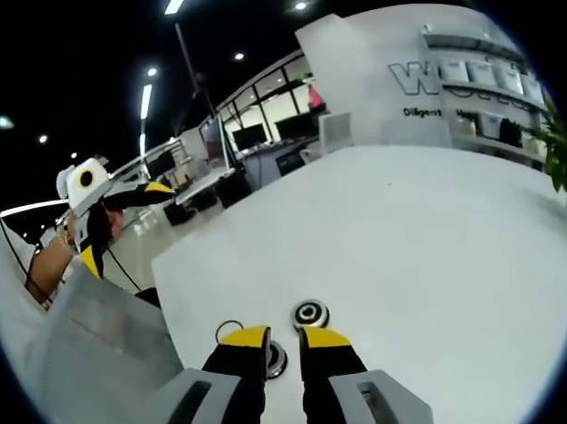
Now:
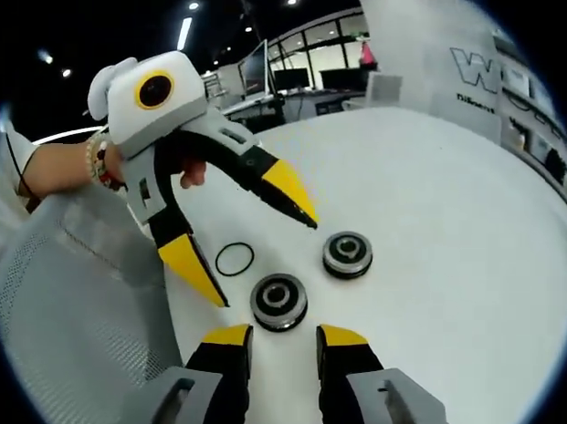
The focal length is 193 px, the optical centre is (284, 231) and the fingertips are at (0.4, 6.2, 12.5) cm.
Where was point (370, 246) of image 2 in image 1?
[325, 307]
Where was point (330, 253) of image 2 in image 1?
[296, 320]
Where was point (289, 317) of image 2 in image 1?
[274, 368]
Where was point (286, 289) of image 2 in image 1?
[269, 350]
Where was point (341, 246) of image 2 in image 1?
[302, 313]
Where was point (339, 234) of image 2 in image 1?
[301, 303]
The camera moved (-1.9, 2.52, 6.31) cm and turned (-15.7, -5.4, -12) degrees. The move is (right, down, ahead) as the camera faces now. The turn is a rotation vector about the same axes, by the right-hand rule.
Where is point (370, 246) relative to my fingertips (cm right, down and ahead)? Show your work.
Same point in image 1: (325, 307)
Lens distortion: too large to triangulate
Estimated depth: about 14.7 cm
Right of the camera: about 7.0 cm
Down from the camera: about 1.2 cm
From the fingertips = (right, down, depth) - fingertips = (7.0, 1.2, 14.7) - (0.4, 6.2, 12.5) = (6.6, -5.0, 2.2) cm
Between the fingers? no
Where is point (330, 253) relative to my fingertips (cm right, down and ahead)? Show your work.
Same point in image 1: (296, 320)
Lens distortion: too large to triangulate
Estimated depth: about 15.0 cm
Right of the camera: about 3.7 cm
Down from the camera: about 1.8 cm
From the fingertips = (right, down, depth) - fingertips = (3.7, 1.8, 15.0) - (0.4, 6.2, 12.5) = (3.3, -4.4, 2.5) cm
Between the fingers? no
